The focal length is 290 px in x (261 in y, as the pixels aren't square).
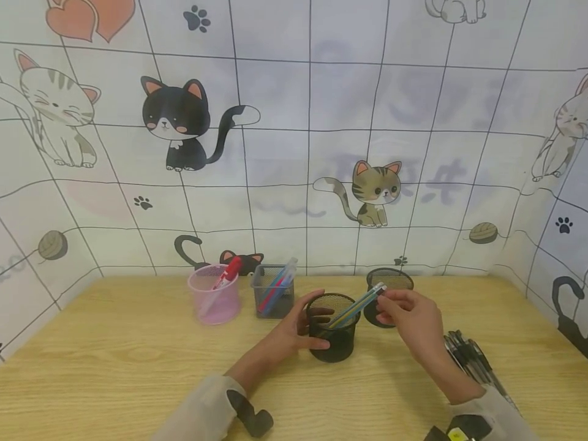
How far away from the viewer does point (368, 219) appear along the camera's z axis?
63.8 cm

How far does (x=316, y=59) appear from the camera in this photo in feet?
1.55

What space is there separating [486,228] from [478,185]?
120 mm

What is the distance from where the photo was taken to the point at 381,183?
1.936ft

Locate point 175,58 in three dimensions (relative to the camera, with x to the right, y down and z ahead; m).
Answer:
(-0.179, -0.276, 0.470)

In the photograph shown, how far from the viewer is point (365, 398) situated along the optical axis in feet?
1.41

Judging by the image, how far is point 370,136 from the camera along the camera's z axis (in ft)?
1.79

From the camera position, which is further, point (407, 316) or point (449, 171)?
point (449, 171)

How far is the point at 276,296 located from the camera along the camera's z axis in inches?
23.15

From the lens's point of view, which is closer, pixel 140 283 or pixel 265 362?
pixel 265 362

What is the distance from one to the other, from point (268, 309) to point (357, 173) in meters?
0.35

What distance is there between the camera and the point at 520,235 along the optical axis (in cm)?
59.7

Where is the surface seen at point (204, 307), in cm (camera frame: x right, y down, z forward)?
(-17.2, 18.9, 59.2)

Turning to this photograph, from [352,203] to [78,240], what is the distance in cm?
58.1

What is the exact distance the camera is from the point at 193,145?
0.54 m

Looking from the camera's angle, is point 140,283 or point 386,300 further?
point 140,283

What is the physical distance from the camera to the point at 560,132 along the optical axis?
0.45m

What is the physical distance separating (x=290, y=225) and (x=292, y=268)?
0.13 meters

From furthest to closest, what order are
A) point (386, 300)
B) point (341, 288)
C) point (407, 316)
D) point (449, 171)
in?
point (341, 288), point (449, 171), point (386, 300), point (407, 316)

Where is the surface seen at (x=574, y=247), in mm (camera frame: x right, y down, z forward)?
(487, 53, 453)

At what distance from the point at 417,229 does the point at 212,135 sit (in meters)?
0.48

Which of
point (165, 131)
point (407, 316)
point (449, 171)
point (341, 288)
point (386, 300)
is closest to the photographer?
point (407, 316)

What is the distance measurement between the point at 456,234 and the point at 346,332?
0.37m
